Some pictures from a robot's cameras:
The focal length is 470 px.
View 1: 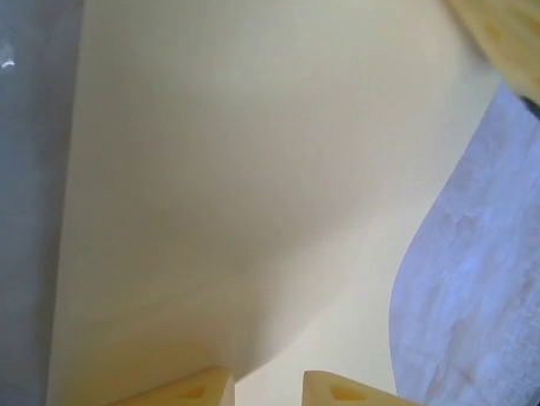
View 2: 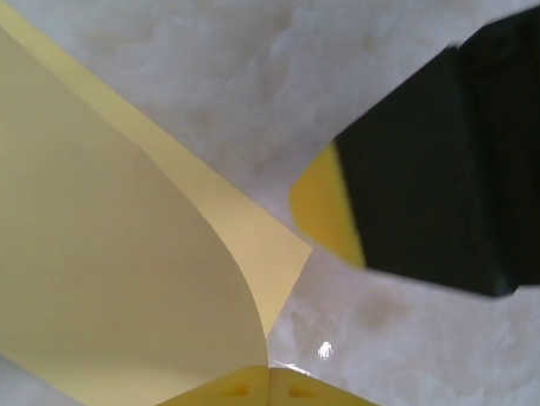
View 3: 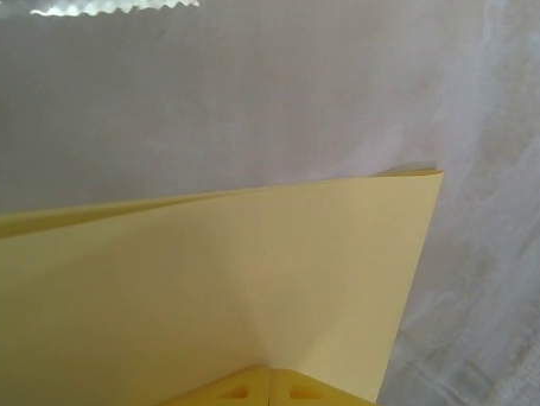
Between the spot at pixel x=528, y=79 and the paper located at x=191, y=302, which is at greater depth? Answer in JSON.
{"estimate": "spot at pixel x=528, y=79"}
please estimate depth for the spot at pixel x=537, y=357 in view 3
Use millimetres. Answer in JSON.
{"estimate_mm": 274}
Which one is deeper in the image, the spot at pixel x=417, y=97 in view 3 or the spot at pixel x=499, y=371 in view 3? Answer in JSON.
{"estimate": "spot at pixel x=499, y=371 in view 3"}
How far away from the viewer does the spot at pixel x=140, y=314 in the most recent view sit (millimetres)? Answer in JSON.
{"estimate_mm": 64}
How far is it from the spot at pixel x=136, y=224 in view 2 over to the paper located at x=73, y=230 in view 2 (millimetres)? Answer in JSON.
{"estimate_mm": 22}
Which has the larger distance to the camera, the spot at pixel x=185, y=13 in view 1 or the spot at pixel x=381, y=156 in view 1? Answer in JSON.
{"estimate": "spot at pixel x=381, y=156 in view 1"}
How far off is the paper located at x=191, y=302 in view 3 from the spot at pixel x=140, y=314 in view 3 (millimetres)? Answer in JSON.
{"estimate_mm": 8}
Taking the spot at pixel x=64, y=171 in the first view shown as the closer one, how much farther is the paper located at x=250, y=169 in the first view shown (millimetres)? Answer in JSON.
{"estimate_mm": 26}
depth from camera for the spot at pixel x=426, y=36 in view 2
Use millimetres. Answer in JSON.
{"estimate_mm": 265}
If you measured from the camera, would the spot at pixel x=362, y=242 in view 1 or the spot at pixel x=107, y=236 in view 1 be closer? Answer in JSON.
{"estimate": "spot at pixel x=107, y=236 in view 1"}
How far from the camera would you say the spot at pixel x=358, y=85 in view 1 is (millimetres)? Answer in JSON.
{"estimate_mm": 101}
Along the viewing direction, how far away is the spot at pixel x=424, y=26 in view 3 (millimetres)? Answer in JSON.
{"estimate_mm": 82}
